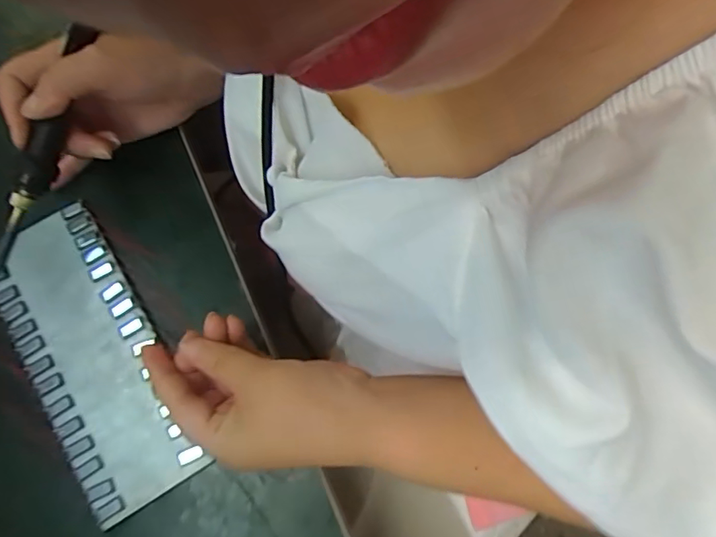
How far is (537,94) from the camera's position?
0.156 metres

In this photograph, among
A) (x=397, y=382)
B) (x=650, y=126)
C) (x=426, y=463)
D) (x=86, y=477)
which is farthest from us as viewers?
(x=86, y=477)

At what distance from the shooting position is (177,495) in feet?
1.044

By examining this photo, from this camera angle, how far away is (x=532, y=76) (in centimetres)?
15.5

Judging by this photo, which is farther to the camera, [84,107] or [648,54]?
[84,107]

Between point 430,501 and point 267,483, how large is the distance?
7.46 inches

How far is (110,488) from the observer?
1.035ft

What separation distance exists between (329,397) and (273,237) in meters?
0.088

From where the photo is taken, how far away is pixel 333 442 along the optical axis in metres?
0.241

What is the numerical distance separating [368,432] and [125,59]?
248mm

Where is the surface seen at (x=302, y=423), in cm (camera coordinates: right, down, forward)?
(-2.6, 7.3, 24.4)

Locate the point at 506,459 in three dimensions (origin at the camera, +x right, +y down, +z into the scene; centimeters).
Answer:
(7.4, 9.5, 25.6)

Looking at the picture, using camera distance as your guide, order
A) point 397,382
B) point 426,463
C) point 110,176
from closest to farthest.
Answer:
point 426,463, point 397,382, point 110,176

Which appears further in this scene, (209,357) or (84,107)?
(84,107)

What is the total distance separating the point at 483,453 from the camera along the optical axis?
25.6 centimetres

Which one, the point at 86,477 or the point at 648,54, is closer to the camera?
the point at 648,54

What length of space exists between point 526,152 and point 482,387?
7.9 centimetres

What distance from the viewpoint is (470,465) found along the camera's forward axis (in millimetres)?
253

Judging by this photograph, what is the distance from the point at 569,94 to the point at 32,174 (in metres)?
0.284

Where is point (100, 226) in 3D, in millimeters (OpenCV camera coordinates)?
(-171, -28, 344)

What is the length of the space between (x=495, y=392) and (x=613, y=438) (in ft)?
0.122

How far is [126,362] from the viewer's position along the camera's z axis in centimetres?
32.8

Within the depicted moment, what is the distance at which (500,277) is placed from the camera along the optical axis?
0.179 metres
